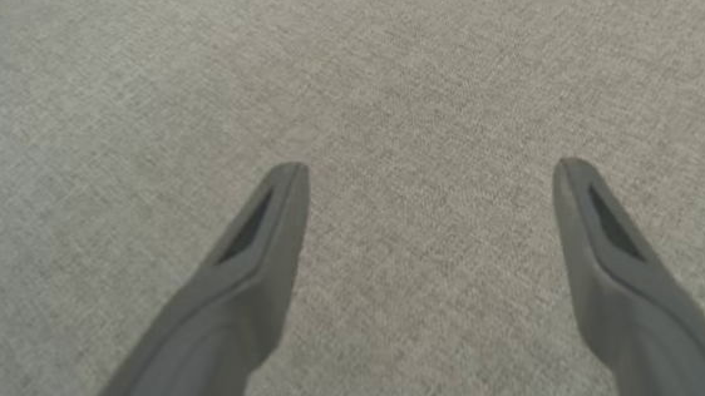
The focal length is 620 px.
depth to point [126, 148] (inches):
7
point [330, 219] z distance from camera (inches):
6
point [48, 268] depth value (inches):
6
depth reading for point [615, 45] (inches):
6
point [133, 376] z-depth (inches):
3
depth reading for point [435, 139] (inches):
6
